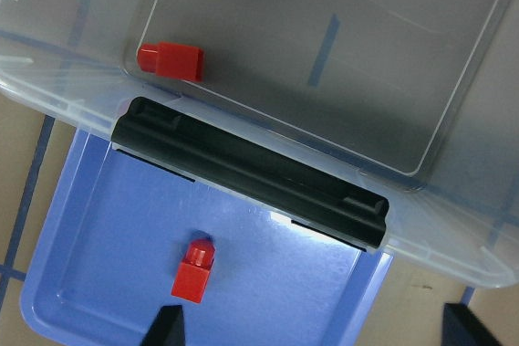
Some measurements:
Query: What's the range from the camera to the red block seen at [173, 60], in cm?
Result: 38.7 centimeters.
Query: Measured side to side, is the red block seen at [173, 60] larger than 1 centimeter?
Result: Yes.
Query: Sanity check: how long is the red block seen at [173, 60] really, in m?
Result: 0.061 meters.
